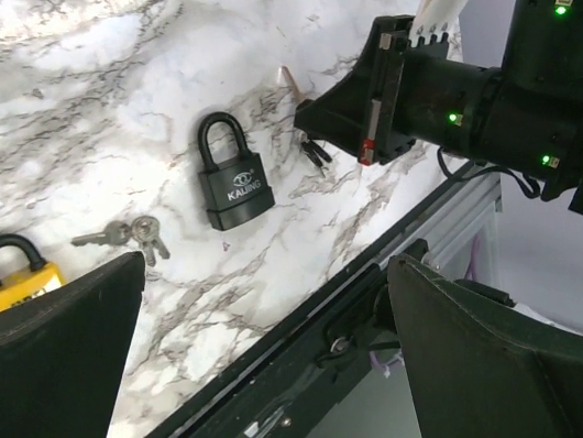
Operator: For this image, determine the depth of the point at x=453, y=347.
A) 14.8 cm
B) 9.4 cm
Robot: B)
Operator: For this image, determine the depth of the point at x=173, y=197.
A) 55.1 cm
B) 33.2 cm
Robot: B)
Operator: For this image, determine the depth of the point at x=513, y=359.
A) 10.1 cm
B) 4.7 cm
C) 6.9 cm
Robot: C)
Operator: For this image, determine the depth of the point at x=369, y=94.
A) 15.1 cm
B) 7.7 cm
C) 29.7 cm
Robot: C)
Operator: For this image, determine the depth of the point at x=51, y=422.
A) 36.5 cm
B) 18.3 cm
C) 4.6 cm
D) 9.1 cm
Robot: D)
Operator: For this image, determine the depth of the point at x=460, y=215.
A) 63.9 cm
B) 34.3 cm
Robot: A)
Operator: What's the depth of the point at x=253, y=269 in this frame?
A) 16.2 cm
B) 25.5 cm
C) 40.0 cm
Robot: C)
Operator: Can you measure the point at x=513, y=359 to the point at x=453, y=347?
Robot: 2.5 cm
